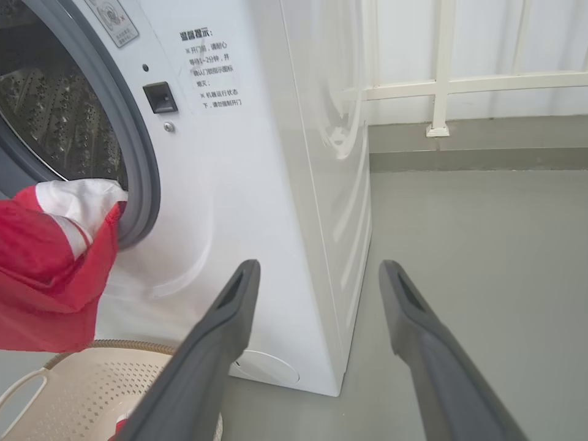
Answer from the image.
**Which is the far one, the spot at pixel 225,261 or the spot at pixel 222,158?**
the spot at pixel 225,261

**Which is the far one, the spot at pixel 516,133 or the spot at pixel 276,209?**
the spot at pixel 516,133

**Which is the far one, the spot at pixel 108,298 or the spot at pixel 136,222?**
the spot at pixel 108,298

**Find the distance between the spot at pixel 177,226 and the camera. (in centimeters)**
~31.4 cm

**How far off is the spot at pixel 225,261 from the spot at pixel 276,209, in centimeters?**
~9.4 cm

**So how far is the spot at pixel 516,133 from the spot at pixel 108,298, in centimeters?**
~111.4 cm

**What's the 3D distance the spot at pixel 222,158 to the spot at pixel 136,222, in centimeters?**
~16.5 cm

